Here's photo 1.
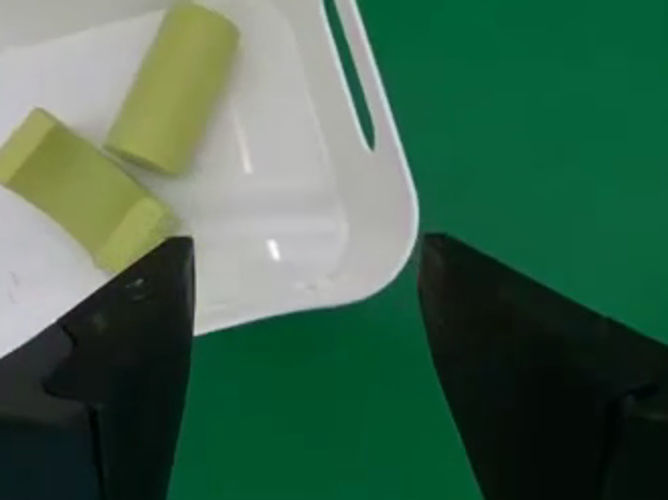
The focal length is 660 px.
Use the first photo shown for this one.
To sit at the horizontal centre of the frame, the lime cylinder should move right.
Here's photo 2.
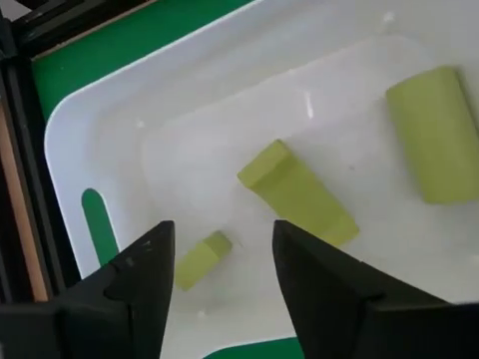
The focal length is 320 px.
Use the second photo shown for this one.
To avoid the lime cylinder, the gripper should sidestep left.
